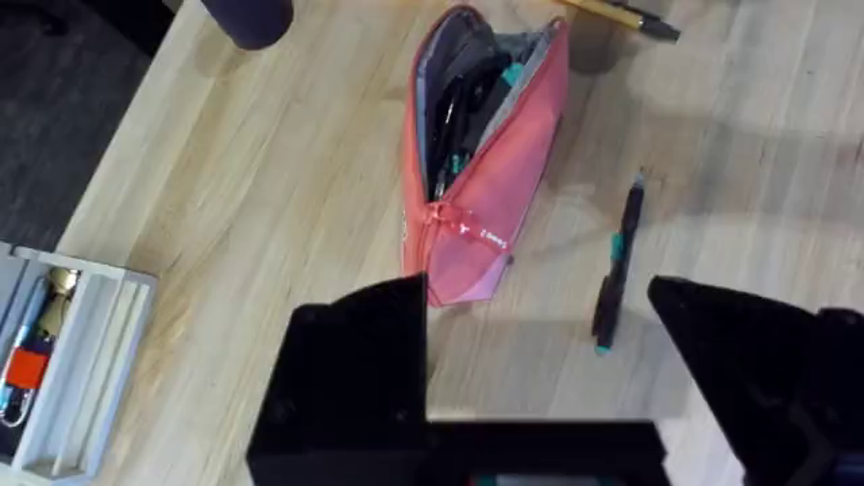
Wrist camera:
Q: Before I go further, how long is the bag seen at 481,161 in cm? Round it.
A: 22 cm.
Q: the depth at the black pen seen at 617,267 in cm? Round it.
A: 38 cm.
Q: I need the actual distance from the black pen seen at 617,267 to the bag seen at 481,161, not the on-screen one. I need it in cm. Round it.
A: 14 cm.
